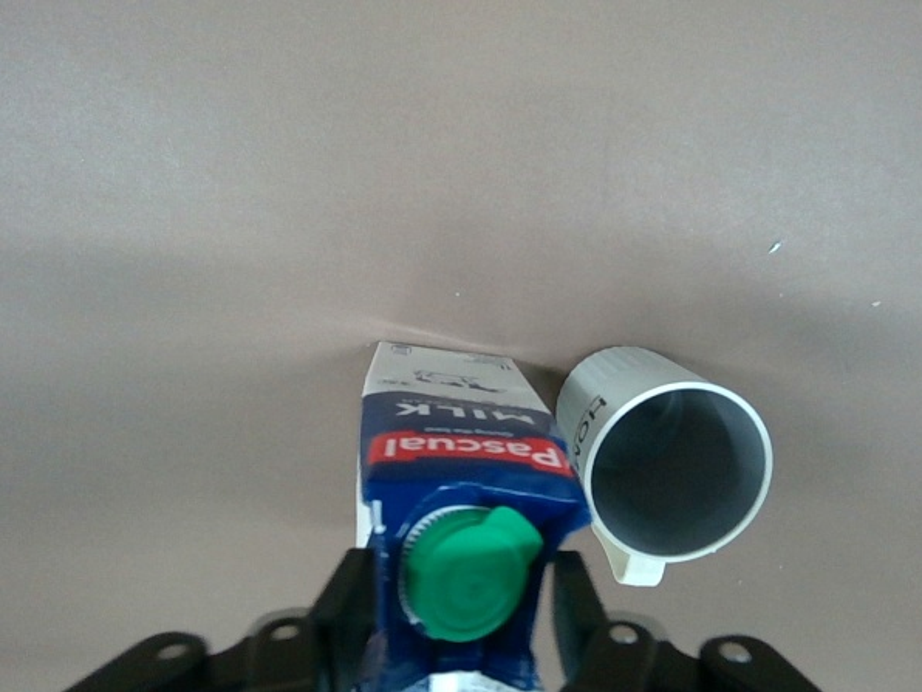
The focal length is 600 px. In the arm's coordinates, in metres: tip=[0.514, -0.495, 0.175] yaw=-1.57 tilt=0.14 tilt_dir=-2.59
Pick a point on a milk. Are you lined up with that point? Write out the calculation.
Milk: at (457, 480)
Going straight down, the gripper lands at: (462, 605)
Gap right in the picture ≈ 0.000 m
Gap up in the picture ≈ 0.039 m
Picture right, in the arm's axes = (cos(yaw), sin(yaw)) = (cos(-1.57), sin(-1.57)) = (0.001, -1.000)
Picture up, in the arm's axes = (-sin(yaw), cos(yaw)) = (1.000, 0.001)
Move = gap right · picture right + gap up · picture up = 0.000 · (0.001, -1.000) + 0.039 · (1.000, 0.001) = (0.039, 0.000) m
Target = tip + move = (0.514, -0.495) + (0.039, 0.000) = (0.553, -0.495) m
Length of the move = √(0.039² + 0.000²) = 0.039 m
Lined up (within 0.02 m)? 0.039 ≥ 0.02, so no
